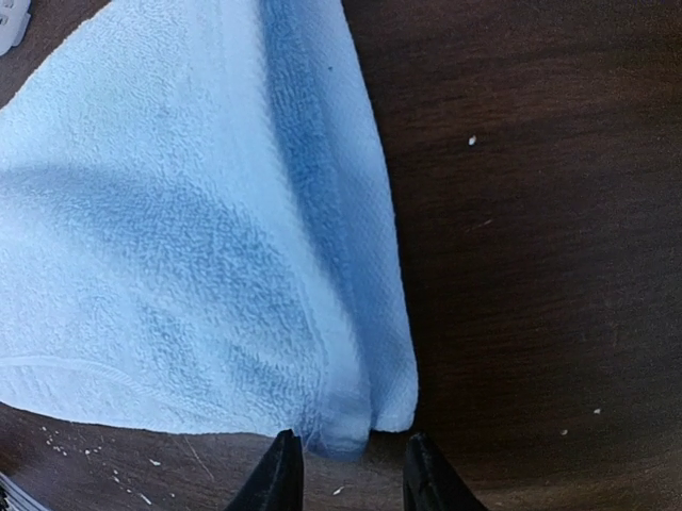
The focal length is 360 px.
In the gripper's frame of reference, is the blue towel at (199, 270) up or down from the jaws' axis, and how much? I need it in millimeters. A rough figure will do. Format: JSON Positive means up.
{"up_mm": 42}

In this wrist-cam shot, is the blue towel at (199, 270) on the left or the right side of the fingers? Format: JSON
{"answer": "left"}

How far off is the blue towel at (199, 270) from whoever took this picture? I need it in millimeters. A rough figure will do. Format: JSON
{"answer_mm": 99}

